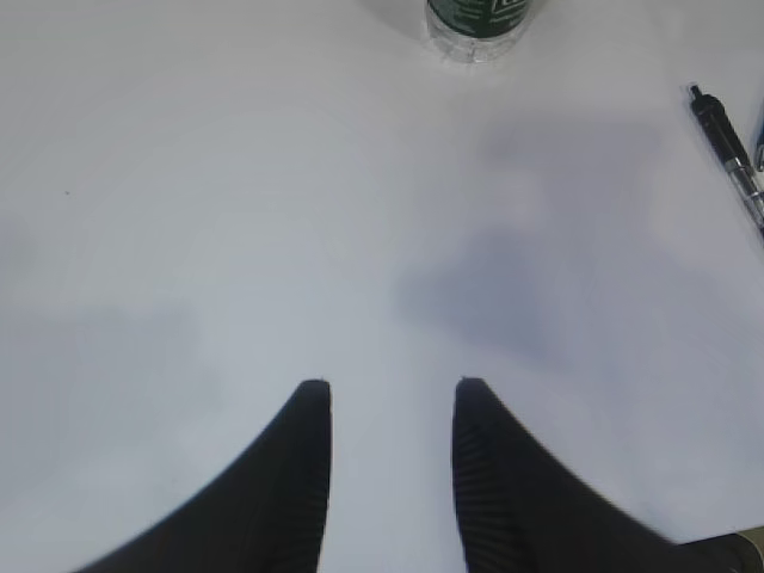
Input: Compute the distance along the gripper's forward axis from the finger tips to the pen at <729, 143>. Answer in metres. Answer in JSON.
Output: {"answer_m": 0.25}
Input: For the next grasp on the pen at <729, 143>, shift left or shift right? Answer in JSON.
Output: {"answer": "right"}
